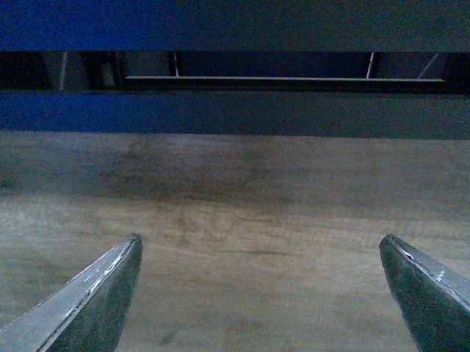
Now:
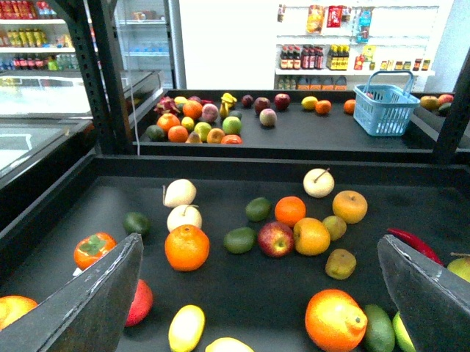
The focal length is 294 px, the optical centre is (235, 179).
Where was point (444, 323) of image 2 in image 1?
on the gripper
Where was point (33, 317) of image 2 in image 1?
on the gripper
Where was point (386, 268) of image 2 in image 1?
on the gripper
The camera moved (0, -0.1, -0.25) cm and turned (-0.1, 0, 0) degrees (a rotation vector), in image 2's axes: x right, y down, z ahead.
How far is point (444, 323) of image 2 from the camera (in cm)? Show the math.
In image 1: it moves with the camera, so can't triangulate
Estimated depth ≈ 7.3 cm
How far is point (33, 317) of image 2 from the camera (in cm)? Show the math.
In image 1: it moves with the camera, so can't triangulate
Estimated depth ≈ 6.3 cm
